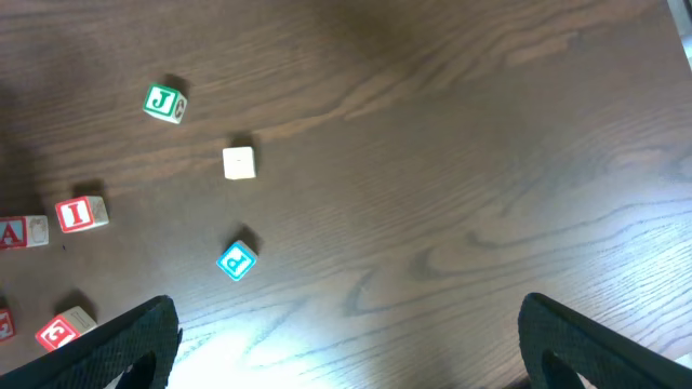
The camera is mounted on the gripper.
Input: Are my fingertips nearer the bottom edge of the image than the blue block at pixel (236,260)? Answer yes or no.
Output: yes
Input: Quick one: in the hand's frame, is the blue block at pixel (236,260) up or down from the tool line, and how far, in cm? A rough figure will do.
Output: down by 15 cm
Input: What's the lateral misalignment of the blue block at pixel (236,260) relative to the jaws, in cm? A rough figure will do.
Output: left by 11 cm
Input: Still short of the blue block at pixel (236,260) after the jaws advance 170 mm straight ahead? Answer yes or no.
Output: yes
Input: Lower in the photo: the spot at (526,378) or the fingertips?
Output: the spot at (526,378)
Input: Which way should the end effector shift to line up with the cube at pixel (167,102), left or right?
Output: left
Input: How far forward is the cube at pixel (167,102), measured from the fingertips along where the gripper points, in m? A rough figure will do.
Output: 0.30 m
